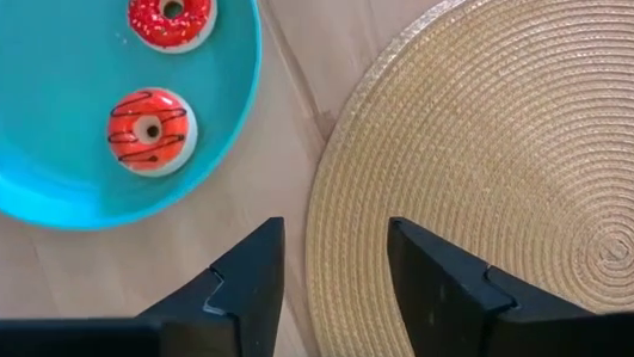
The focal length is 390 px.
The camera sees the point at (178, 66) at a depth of 0.232 meters.
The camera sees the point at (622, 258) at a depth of 0.237 meters.
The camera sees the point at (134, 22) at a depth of 0.218 meters.
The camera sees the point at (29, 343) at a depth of 0.033 meters.
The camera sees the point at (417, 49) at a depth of 0.237 meters.
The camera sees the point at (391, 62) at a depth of 0.236 meters.
